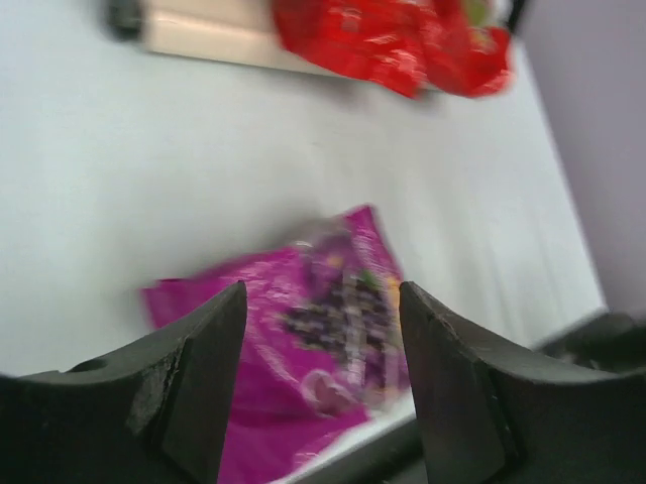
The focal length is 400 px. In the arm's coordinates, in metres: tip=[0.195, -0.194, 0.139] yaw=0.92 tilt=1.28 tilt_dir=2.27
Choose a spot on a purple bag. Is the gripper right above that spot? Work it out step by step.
Purple bag: at (321, 357)
Going straight down, the gripper lands at: (206, 322)
Offset right in the picture ≈ 0.047 m
Offset up in the picture ≈ -0.022 m
Picture right, in the arm's axes = (cos(yaw), sin(yaw)) = (cos(0.92), sin(0.92)) = (0.606, 0.796)
Picture up, in the arm's axes = (-sin(yaw), cos(yaw)) = (-0.796, 0.606)
Move = offset right × picture right + offset up × picture up = 0.047 × (0.606, 0.796) + (-0.022) × (-0.796, 0.606) = (0.046, 0.024) m
Target = tip + move = (0.195, -0.194) + (0.046, 0.024) = (0.241, -0.170) m
Length of the move = √(0.046² + 0.024²) = 0.052 m
Lined up (within 0.02 m)? 0.052 ≥ 0.02, so no
